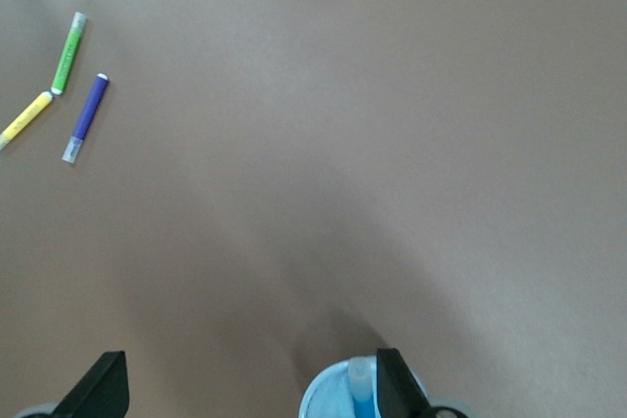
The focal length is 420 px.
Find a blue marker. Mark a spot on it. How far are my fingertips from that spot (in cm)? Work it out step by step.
Where the fingertips would meet: pixel (252, 356), depth ≈ 16.4 cm
Blue marker: pixel (101, 81), depth ≈ 58.8 cm
Ahead = object depth − fingertip depth = 58.8 − 16.4 = 42.4 cm
Right of the fingertips ≈ -24.0 cm
Down from the fingertips ≈ -23.0 cm
Straight-line distance = √(ahead² + right² + down²) = √(42.4² + (-24.0)² + (-23.0)²) = 53.9 cm
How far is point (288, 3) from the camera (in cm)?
50.8
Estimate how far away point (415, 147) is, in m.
0.410
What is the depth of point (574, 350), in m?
0.325
